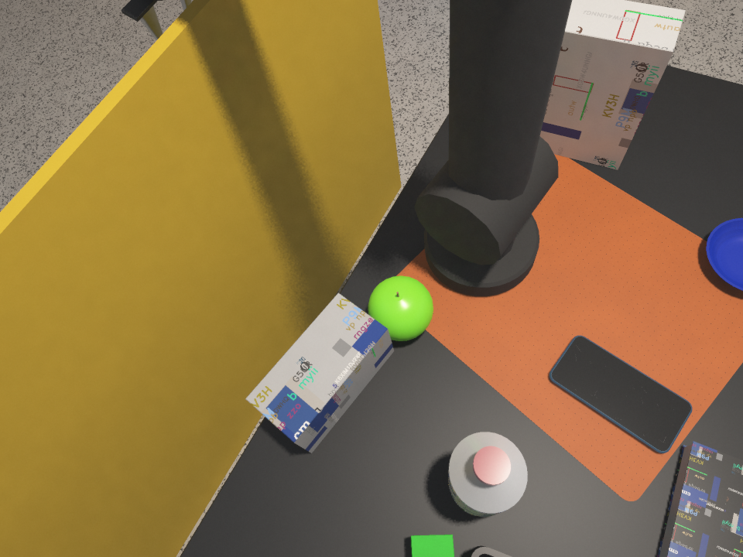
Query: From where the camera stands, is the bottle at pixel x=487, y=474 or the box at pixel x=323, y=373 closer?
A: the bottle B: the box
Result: A
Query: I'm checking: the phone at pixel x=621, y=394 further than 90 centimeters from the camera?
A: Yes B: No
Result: B
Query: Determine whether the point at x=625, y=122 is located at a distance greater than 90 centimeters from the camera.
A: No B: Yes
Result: A
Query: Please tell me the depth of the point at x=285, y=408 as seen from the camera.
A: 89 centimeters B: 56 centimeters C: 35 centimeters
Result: B
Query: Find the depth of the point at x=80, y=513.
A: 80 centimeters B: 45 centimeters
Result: A
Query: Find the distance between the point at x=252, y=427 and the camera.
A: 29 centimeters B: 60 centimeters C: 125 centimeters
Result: C
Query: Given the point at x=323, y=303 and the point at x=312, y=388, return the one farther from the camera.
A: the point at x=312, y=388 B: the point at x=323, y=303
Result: B
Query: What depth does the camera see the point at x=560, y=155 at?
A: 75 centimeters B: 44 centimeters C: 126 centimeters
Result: A
